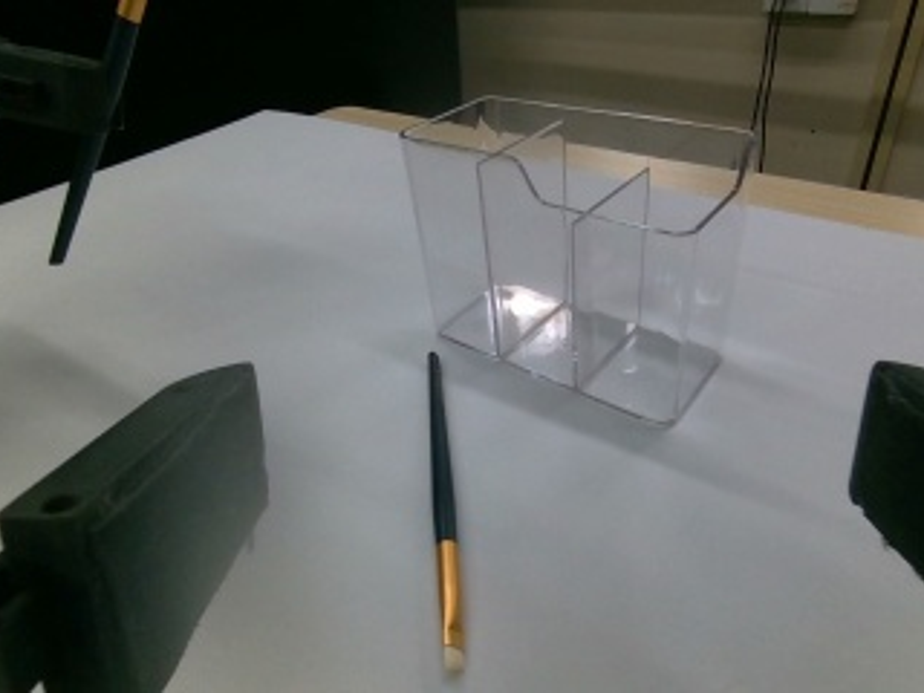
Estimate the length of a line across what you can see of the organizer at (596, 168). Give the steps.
Real size ~ 11.4 cm
Opposite edges: (544, 378), (582, 112)
Size in pixels = sqrt((582 - 544)**2 + (378 - 112)**2) = 269 px
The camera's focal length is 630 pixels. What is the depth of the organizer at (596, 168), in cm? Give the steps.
Distance from the camera = focal length * real size / size in pixels = 630 * 11.4 / 269 = 26.7 cm
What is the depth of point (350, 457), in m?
0.25
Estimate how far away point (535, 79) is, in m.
1.68
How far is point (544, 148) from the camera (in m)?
0.26
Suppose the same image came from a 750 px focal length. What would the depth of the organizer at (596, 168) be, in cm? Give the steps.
Distance from the camera = focal length * real size / size in pixels = 750 * 11.4 / 269 = 31.8 cm
